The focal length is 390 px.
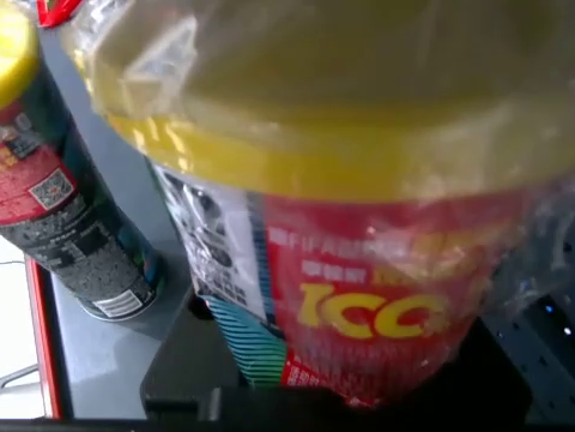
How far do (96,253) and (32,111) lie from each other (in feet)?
0.29

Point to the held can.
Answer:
[376,276]

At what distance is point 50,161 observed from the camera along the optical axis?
175 mm

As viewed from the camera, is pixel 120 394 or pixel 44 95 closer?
pixel 44 95

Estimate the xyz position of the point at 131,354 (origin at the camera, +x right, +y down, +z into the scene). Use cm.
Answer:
(-10.7, 9.5, 26.5)

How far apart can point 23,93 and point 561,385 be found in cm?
30.0

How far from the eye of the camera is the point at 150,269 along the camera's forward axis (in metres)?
0.27

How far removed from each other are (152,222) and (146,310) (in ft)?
0.24

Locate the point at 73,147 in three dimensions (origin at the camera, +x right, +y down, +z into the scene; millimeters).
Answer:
(-104, -34, 187)

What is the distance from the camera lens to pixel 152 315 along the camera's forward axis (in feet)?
0.92

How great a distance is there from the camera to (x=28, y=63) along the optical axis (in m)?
0.15

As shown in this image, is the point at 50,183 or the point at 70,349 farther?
the point at 70,349

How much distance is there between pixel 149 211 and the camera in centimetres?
32.5

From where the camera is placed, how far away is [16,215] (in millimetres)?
178

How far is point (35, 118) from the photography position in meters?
0.16

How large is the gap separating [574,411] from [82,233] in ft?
0.93

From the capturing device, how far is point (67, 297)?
0.29 metres
